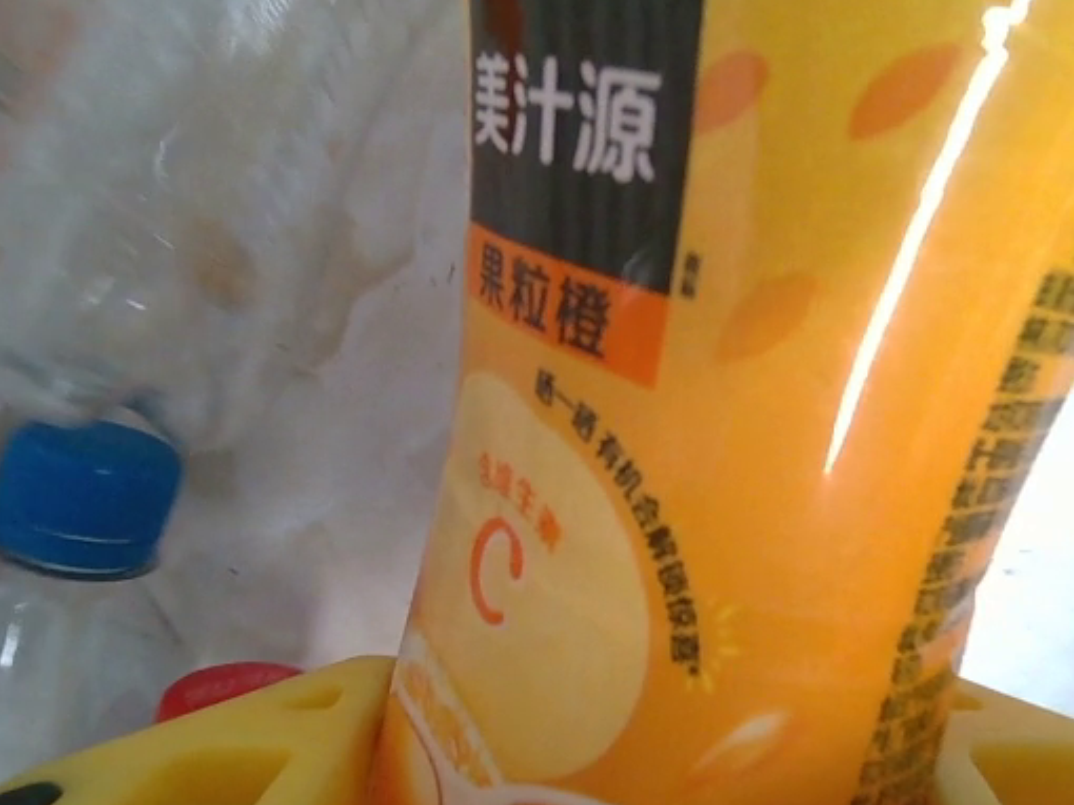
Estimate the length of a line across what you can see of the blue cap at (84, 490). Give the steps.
True size ≈ 2.9 cm
Opposite edges: (65, 576), (99, 424)
Size in the image = √((99 − 65)² + (576 − 424)²) = 156 px
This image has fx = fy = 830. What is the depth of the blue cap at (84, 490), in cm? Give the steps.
Distance = focal length × true size ÷ size in the image = 830 × 2.9 ÷ 156 = 15.4 cm
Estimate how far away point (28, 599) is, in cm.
19.1
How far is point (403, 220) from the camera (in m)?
0.183
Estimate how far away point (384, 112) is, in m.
0.182
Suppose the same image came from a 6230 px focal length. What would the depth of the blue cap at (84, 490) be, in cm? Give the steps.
Distance = focal length × true size ÷ size in the image = 6230 × 2.9 ÷ 156 = 115.8 cm
